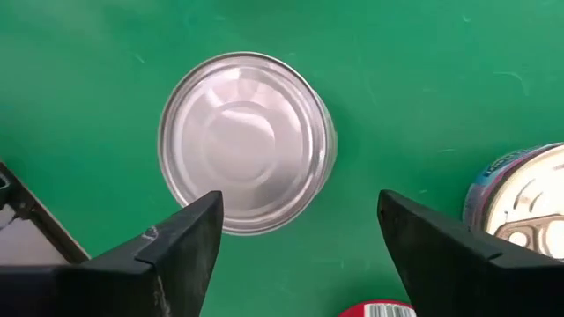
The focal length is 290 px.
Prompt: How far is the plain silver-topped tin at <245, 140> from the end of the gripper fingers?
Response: 0.041 m

